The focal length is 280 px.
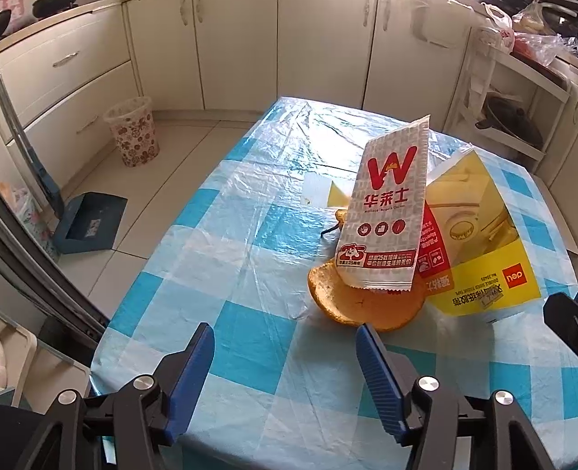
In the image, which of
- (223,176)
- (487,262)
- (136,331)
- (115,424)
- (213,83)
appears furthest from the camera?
(213,83)

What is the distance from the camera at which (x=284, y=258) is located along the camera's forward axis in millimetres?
227

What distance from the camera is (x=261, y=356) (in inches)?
6.71

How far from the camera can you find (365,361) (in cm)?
10.0

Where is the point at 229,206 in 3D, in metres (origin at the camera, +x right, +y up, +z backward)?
(-0.057, 0.027, -0.264)

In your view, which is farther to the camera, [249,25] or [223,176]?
[249,25]

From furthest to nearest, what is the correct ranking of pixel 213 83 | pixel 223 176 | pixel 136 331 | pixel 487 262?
pixel 213 83 > pixel 223 176 > pixel 136 331 > pixel 487 262

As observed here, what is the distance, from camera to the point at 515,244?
0.130 meters

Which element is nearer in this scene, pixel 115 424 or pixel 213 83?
pixel 115 424

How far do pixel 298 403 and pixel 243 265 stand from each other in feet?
0.373

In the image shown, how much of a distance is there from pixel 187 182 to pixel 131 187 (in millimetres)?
235

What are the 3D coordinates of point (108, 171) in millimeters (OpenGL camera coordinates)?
(-788, 294, -1018)

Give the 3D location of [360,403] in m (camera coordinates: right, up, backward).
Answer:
(0.047, -0.106, -0.151)

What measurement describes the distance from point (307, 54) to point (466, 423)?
1165 millimetres

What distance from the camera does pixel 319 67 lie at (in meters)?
0.962

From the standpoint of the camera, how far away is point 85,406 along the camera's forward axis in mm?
56

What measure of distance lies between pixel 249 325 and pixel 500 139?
3.292 feet

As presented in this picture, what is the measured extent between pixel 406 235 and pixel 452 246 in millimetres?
40

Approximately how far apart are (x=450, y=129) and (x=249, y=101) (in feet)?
2.857

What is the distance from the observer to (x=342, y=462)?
122 mm

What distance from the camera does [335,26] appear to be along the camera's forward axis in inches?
32.08

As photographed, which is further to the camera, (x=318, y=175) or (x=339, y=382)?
(x=318, y=175)

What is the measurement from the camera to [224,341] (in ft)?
0.576
